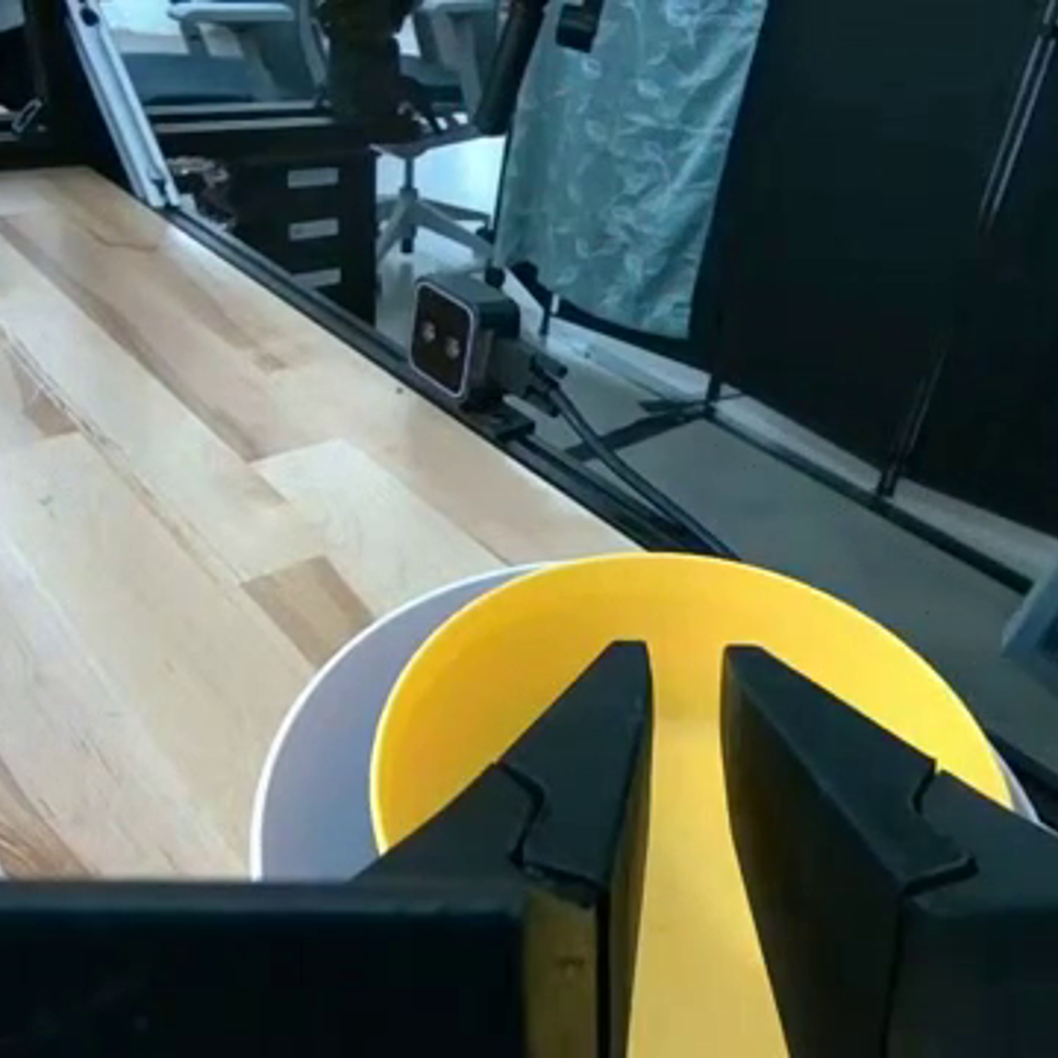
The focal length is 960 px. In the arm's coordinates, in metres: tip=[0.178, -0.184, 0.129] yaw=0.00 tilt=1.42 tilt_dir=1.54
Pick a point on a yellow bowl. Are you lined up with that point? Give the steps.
Yellow bowl: at (504, 656)
Where the gripper would land if it went straight down: below the picture
Offset right in the picture ≈ -0.025 m
Offset up in the picture ≈ 0.086 m
Picture right, in the arm's axes = (cos(yaw), sin(yaw)) = (cos(0.00), sin(0.00)) = (1.000, 0.000)
Picture up, in the arm's axes = (-sin(yaw), cos(yaw)) = (0.000, 1.000)
Move = offset right × picture right + offset up × picture up = -0.025 × (1.000, 0.000) + 0.086 × (0.000, 1.000) = (-0.025, 0.086) m
Goal = tip + move = (0.178, -0.184) + (-0.025, 0.086) = (0.153, -0.098) m
Length of the move = √((-0.025)² + 0.086²) = 0.090 m
Lined up (within 0.02 m)? 0.090 ≥ 0.02, so no
